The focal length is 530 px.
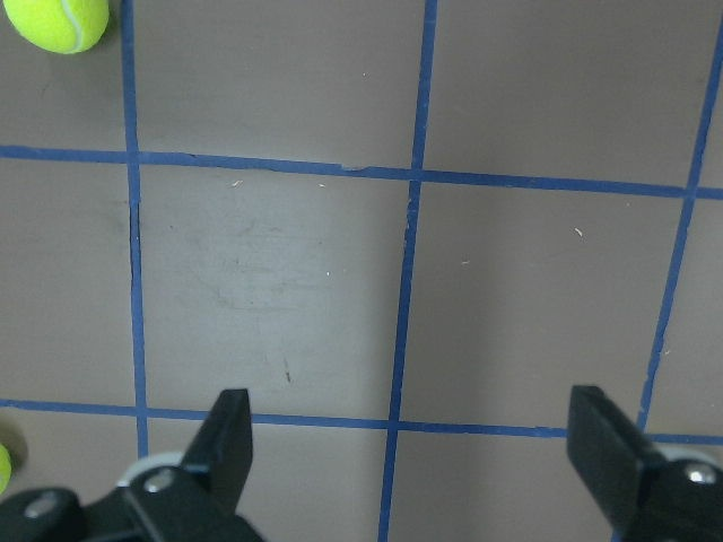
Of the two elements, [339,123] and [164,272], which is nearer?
[339,123]

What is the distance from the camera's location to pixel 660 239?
46.2cm

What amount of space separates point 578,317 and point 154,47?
0.426m

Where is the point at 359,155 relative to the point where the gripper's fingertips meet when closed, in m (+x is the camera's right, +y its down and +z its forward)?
(-0.020, -0.134, 0.281)

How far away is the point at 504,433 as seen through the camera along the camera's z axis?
50.6 cm

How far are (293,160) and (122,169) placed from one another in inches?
5.60

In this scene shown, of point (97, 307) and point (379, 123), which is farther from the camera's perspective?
point (97, 307)

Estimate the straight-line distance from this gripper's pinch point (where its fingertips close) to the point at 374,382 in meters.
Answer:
0.338

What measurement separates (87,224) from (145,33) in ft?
0.539

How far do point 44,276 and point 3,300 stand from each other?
0.045 m

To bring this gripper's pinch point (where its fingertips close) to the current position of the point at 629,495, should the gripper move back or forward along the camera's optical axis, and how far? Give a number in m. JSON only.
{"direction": "back", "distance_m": 0.050}

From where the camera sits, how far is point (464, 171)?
44.4cm

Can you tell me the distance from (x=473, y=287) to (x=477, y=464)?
0.592ft

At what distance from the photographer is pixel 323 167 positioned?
1.450ft

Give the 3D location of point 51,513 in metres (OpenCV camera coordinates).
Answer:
(-0.055, 0.042, 0.090)

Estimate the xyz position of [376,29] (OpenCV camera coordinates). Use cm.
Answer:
(0.5, -18.9, 41.7)

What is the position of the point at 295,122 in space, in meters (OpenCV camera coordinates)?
(-0.062, -0.120, 0.433)

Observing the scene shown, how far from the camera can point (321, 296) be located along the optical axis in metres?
0.469

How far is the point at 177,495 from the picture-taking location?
95mm

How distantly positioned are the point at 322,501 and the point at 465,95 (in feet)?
1.321

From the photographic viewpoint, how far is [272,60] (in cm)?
42.1

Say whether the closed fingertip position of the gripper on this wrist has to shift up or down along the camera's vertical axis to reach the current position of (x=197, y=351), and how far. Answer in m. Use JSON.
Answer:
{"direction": "down", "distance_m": 0.036}

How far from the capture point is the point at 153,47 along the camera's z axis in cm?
41.7

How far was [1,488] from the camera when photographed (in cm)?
47.2
